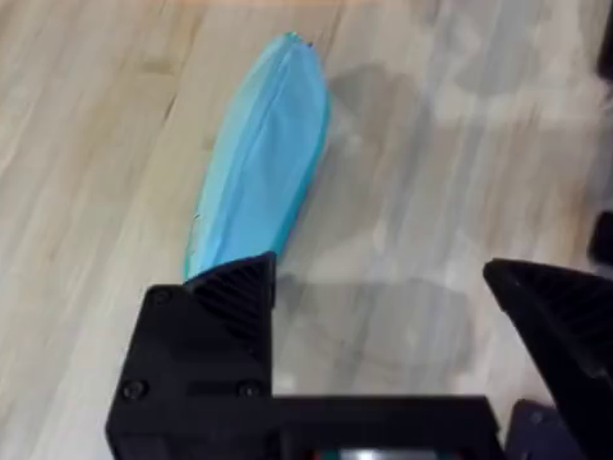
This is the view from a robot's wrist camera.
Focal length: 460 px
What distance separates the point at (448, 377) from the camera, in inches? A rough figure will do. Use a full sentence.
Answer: The distance from the camera to the point at (448, 377) is 16 inches.
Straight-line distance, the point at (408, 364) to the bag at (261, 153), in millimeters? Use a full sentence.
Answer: In the real scene, the point at (408, 364) and the bag at (261, 153) are separated by 218 millimeters, point to point.
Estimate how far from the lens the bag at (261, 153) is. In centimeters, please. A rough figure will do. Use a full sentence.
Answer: Seen from the camera, the bag at (261, 153) lies at a depth of 37 centimeters.
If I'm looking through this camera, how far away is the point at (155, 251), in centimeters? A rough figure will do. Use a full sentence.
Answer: Measured from the camera, the point at (155, 251) is 43 centimeters away.
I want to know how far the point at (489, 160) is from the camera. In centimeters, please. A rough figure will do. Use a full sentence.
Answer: The point at (489, 160) appears at a camera distance of 44 centimeters.
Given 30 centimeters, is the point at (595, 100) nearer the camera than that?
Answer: no
